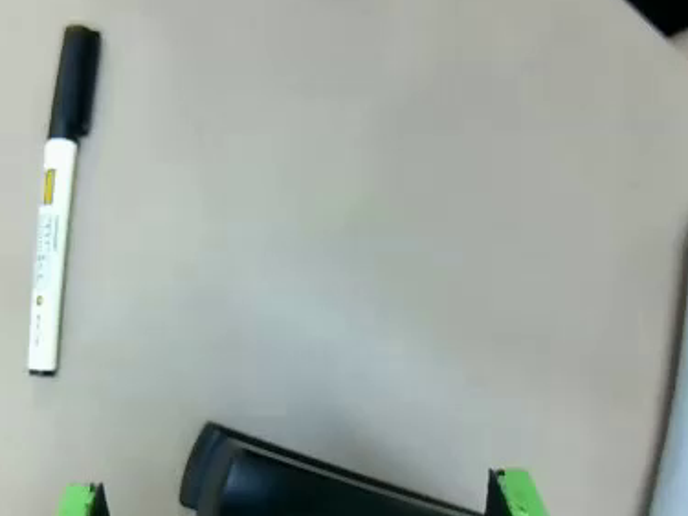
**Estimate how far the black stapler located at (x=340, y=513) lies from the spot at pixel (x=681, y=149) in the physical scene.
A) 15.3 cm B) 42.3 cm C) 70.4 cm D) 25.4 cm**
D) 25.4 cm

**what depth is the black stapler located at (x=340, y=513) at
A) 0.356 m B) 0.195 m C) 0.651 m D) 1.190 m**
B) 0.195 m

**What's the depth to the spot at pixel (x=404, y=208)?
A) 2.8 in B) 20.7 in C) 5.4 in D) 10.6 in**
D) 10.6 in

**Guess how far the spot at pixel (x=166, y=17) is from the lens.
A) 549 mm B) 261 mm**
B) 261 mm

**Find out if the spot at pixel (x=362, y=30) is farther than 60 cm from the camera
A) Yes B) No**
B) No

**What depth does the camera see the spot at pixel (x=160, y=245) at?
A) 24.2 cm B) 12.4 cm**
A) 24.2 cm

